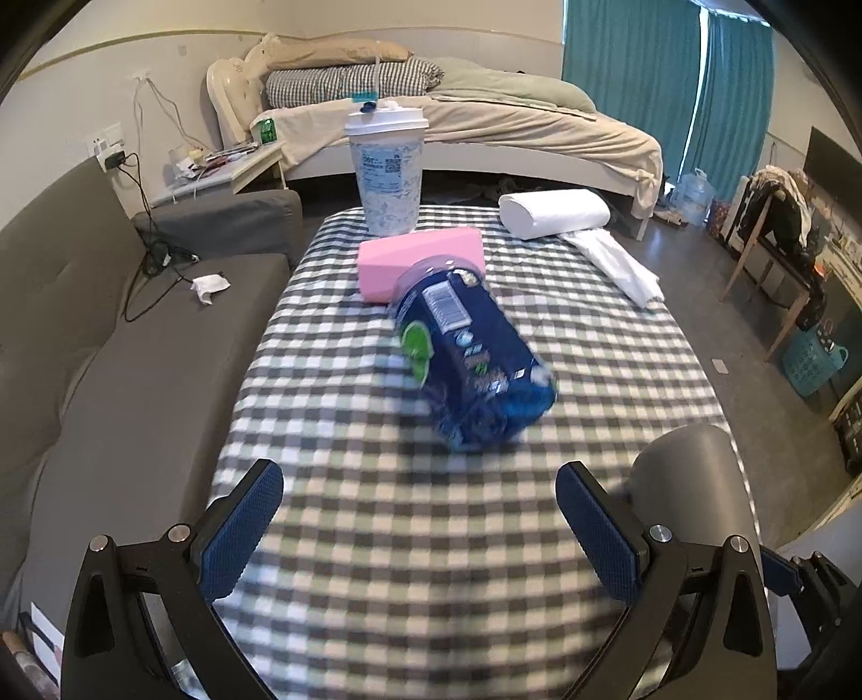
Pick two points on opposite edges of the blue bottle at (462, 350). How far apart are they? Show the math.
True size ≈ 6.0 cm
Edge pixels: (418, 382), (507, 319)
Size in the image = √((507 − 418)² + (382 − 319)²) = 109 px
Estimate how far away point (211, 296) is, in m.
0.628
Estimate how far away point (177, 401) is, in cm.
46.0
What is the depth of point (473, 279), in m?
0.192
